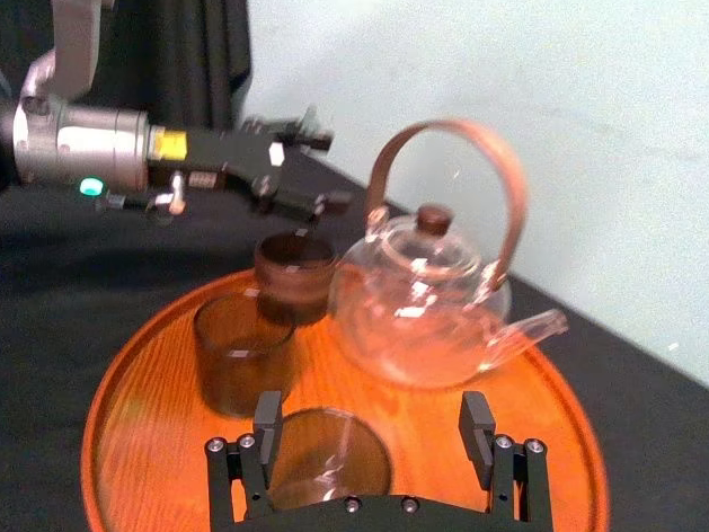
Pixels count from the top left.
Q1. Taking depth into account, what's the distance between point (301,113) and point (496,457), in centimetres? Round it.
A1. 78 centimetres

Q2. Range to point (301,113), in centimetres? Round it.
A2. 83 centimetres

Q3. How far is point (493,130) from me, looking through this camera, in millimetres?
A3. 512 millimetres

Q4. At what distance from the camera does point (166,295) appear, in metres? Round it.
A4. 0.40 metres

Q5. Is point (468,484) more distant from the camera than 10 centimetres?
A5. yes

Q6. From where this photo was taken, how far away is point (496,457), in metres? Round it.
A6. 0.15 metres

